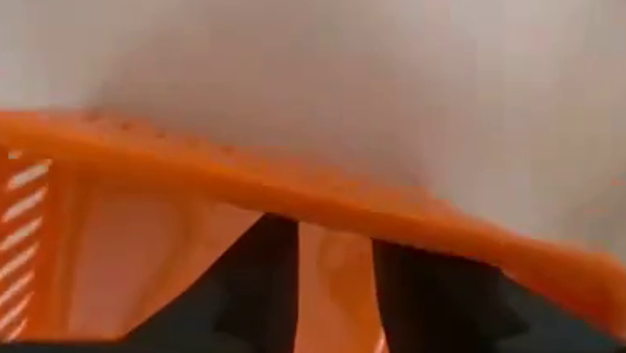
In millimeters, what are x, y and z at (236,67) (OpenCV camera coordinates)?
(-17, -25, 121)

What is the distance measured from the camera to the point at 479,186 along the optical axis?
133 mm

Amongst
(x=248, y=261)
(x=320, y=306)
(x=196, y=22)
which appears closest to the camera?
(x=248, y=261)

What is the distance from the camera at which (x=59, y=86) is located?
12.1 centimetres

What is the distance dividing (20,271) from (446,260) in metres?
0.096

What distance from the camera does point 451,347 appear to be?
7.2 centimetres

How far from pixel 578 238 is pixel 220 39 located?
0.099 metres

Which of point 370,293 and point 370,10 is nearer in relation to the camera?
point 370,10

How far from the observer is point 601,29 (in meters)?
0.123

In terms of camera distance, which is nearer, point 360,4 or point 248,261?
point 248,261

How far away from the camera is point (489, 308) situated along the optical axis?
66 mm

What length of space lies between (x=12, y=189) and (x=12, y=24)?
0.037 metres

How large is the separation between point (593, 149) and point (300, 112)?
7.0 centimetres

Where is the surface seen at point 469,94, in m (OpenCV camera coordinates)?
(0.036, -0.019, 0.126)

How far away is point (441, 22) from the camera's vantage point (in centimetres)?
12.1

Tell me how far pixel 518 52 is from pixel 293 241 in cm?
7.4

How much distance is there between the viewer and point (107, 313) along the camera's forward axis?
13.8 cm

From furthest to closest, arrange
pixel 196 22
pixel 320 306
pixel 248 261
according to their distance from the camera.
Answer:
1. pixel 320 306
2. pixel 196 22
3. pixel 248 261

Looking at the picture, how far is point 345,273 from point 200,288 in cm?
7.2

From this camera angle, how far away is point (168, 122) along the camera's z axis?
12.5cm

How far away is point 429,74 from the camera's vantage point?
0.124 metres

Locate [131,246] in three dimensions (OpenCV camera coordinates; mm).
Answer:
(-45, 17, 133)
